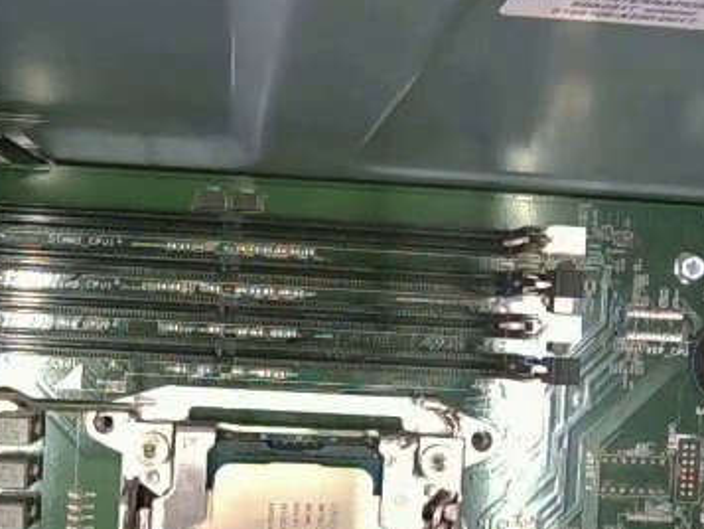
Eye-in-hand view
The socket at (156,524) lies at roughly 0.18 metres from the camera.
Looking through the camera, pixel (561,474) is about 0.20 metres away.
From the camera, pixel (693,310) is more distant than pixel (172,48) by 0.09 metres.
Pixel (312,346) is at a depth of 0.20 metres.
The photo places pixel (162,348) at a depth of 0.19 metres.
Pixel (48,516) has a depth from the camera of 0.18 metres.
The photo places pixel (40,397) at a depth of 0.19 metres.
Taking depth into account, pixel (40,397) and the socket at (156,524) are 0.04 metres apart.
